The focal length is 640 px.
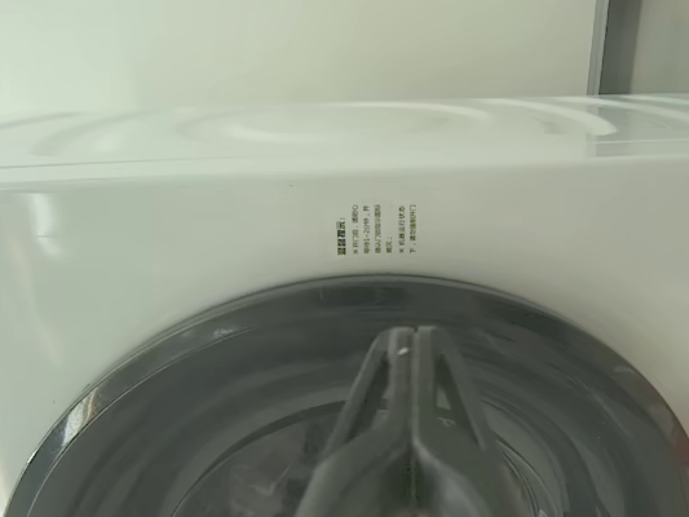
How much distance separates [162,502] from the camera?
1.453 feet

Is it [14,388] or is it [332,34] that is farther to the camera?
[332,34]

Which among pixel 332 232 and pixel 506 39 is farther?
pixel 506 39

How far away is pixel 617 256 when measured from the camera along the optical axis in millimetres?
404

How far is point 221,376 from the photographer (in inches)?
15.99

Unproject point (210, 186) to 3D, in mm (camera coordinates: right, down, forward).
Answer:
(-76, -40, 393)

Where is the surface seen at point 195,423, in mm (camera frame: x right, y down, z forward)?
(-95, 107, 421)

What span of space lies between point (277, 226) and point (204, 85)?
2.065ft

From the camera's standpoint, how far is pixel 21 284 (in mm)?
408

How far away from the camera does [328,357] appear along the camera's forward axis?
1.351ft

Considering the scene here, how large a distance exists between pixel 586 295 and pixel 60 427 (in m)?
0.34

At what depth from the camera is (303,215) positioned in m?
0.40

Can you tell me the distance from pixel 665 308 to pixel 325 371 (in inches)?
9.24

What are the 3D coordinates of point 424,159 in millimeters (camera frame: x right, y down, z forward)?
(51, -62, 409)

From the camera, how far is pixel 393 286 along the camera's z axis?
389 mm

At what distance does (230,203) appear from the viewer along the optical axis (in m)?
0.40

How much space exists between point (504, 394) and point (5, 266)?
0.32 m

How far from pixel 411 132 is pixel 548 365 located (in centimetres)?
23.4

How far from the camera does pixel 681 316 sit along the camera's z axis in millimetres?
412

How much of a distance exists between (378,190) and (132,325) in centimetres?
17.1

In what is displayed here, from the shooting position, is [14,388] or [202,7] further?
[202,7]
